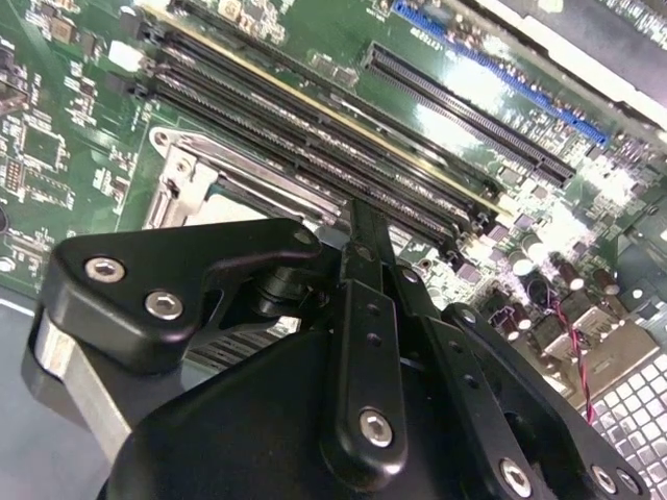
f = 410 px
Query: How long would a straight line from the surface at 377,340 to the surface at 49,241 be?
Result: 18.8 centimeters
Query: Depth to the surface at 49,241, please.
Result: 20.0 centimeters
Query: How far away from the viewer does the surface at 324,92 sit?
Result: 15.4 centimeters
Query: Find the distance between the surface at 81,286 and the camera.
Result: 6.7 centimeters
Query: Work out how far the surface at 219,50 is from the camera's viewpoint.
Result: 14.8 centimeters
